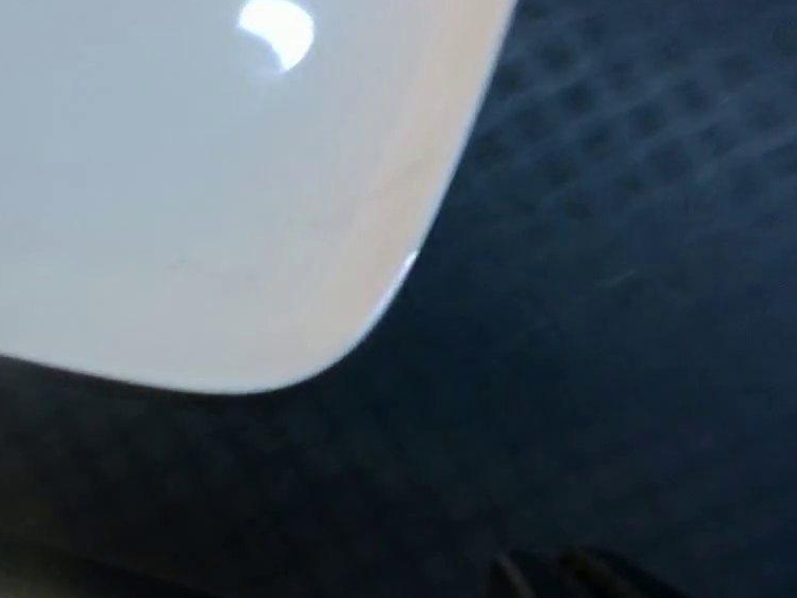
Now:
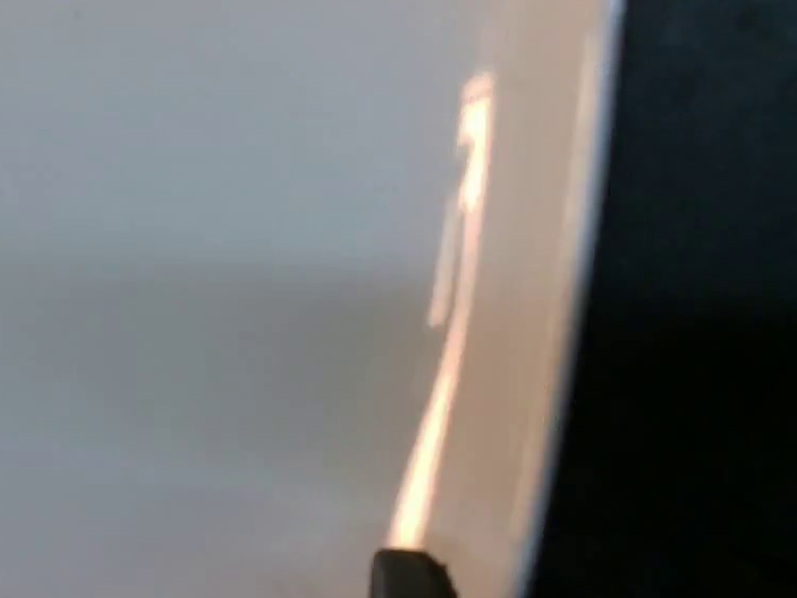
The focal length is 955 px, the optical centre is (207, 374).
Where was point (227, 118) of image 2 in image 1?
out of view
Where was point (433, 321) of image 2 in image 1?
[414, 14]
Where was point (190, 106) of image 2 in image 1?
out of view
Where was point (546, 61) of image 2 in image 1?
out of view
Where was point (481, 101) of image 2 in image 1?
out of view
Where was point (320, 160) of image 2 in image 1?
out of view
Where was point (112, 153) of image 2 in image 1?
out of view
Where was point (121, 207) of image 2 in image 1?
out of view
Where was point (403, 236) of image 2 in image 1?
out of view
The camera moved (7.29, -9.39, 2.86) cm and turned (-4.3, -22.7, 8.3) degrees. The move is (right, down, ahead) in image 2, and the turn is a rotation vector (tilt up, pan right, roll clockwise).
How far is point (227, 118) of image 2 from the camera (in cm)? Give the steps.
In image 1: out of view, so can't triangulate
Estimated depth ≈ 14.5 cm
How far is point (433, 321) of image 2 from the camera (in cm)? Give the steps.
In image 1: (414, 14)
Lens distortion: small
With the camera's turn undone = (414, 14) rotated by (4.3, 22.7, -8.3) degrees = (811, -210)
Shift in y = -210 - 321 = -531 px
Pixels from centre = -210 - 374 = -584 px
Depth = (focal length · move down - pixels from centre · move ahead) / shift = (955 · (-9.39) - (-584) · 2.86) / (-531) = (-8967.45 - (-1670.24)) / (-531) = -7297.21 / (-531) = 13.7 cm
